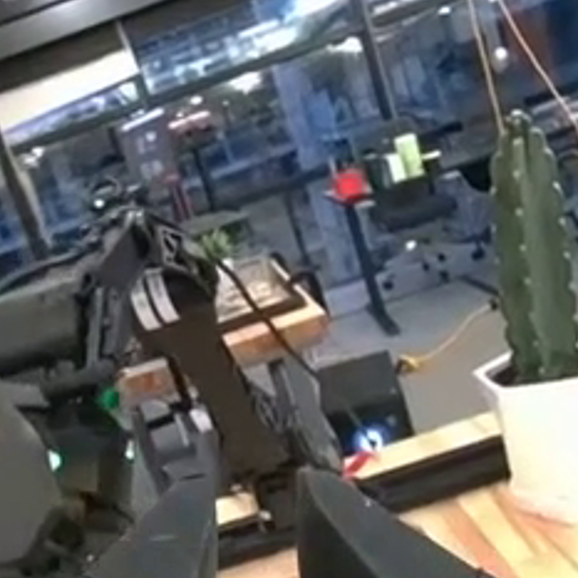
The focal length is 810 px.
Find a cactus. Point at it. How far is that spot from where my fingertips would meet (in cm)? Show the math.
Where the fingertips would meet: pixel (273, 511), depth ≈ 10.9 cm
Cactus: pixel (537, 298), depth ≈ 71.6 cm
Forward = object depth - fingertip depth = 71.6 - 10.9 = 60.7 cm
Right of the fingertips ≈ 29.4 cm
Down from the fingertips ≈ -8.5 cm
Distance = √(forward² + right² + down²) = √(60.7² + 29.4² + (-8.5)²) = 68.0 cm
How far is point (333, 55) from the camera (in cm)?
474.2
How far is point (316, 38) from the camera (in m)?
4.74
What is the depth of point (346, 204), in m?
4.33
